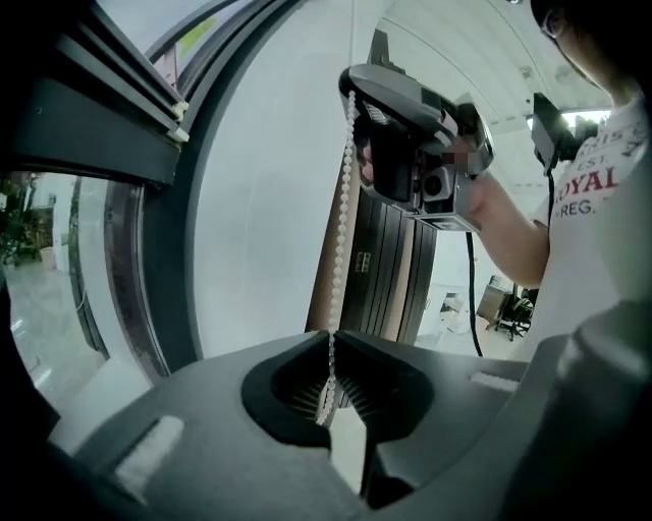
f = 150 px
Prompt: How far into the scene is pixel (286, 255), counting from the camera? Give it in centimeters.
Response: Approximately 28.3 cm.

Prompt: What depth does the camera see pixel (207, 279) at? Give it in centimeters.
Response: 25.4 cm, roughly.

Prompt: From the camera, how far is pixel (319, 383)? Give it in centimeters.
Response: Around 8.5 cm.

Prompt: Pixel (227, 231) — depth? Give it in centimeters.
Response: Approximately 24.6 cm.

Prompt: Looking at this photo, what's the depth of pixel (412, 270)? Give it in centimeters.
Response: Somewhere near 56.7 cm.

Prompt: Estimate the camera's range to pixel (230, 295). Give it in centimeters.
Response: Close to 27.2 cm.

